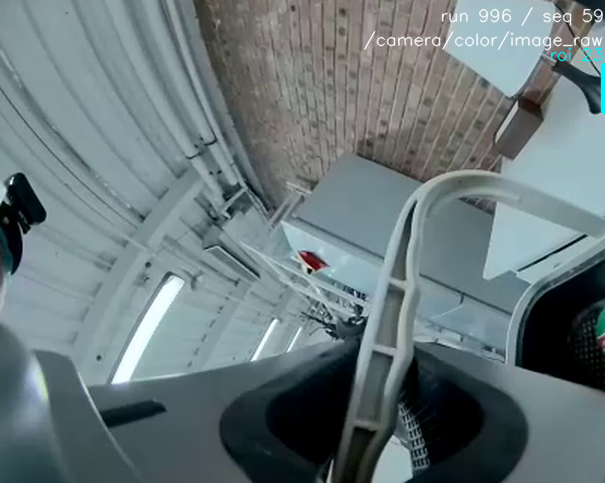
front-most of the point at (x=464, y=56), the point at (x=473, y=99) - the point at (x=464, y=56)
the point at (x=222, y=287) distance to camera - 326.6 cm
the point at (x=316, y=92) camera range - 104.9 cm
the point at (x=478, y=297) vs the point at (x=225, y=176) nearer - the point at (x=478, y=297)
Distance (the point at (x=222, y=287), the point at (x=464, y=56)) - 344.6 cm
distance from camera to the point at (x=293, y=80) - 106.4 cm
